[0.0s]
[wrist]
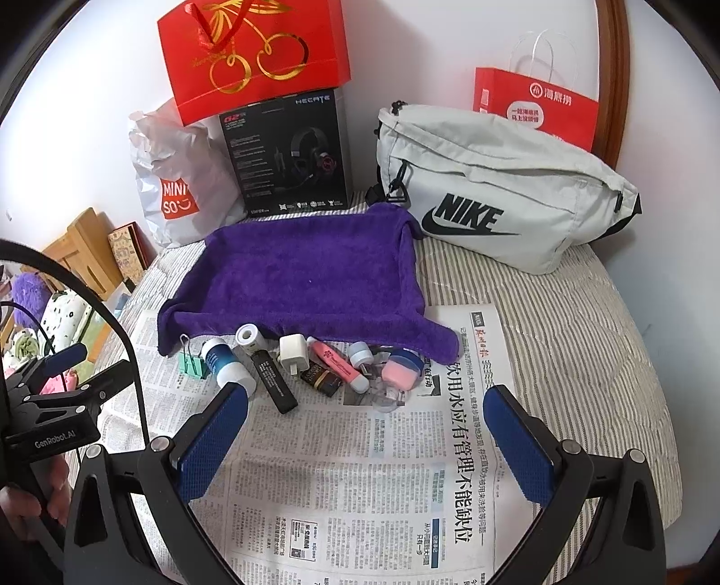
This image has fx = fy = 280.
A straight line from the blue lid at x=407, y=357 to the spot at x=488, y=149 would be 12.2 in long.
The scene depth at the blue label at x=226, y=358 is 10.4 in.
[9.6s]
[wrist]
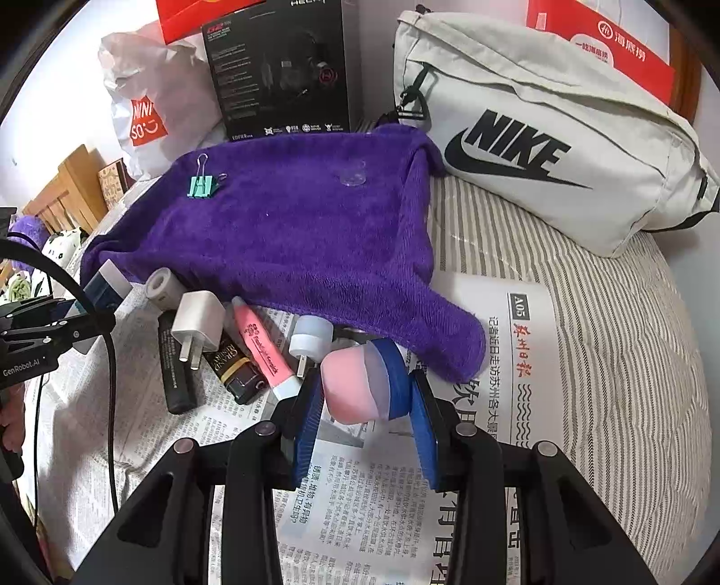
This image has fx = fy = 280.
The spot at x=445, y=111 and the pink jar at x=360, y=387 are 9.8 in apart.
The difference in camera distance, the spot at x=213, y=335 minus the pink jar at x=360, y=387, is 1.5 in.
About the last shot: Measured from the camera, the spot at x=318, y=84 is 10.9 in away.
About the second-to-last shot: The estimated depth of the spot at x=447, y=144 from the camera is 13.0 in.
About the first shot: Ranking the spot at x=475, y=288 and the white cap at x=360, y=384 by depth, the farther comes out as the spot at x=475, y=288.
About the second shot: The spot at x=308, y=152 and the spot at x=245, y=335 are 9.0 in apart.
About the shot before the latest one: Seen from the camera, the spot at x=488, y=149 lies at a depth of 12.7 in.
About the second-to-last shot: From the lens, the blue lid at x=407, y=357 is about 10.5 in away.
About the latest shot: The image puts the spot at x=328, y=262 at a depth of 7.8 in.
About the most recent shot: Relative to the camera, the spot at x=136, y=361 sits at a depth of 6.3 in.
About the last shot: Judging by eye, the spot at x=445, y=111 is 8.1 in from the camera.
